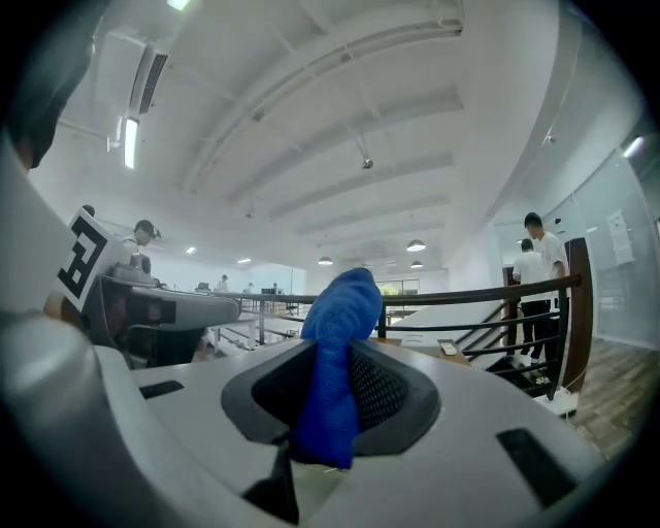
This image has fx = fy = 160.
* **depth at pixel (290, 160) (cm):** 272.7
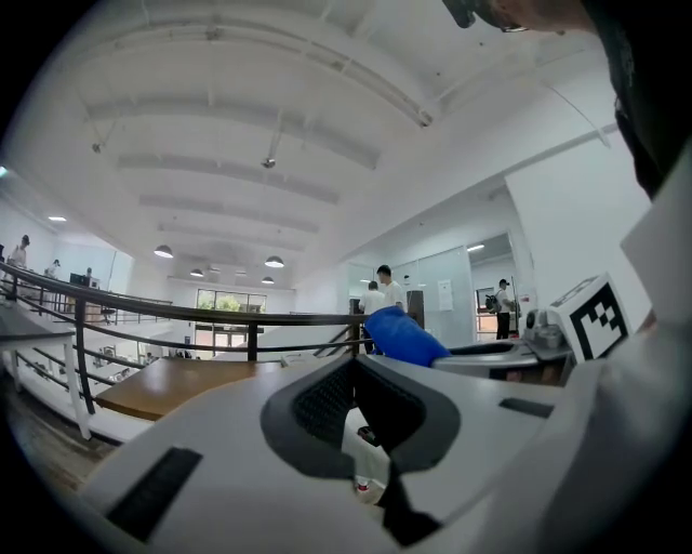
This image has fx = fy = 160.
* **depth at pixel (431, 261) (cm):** 362.3
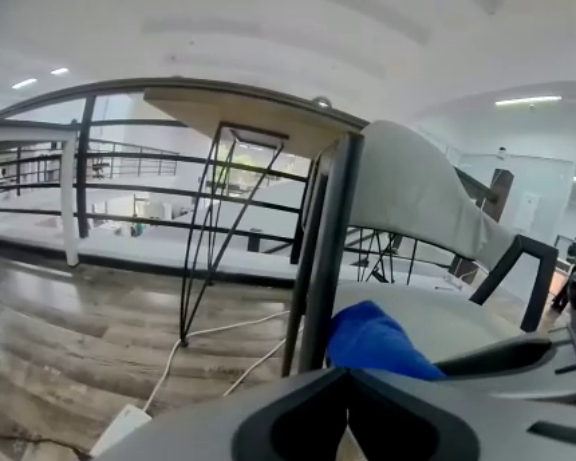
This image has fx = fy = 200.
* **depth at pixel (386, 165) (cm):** 41.6
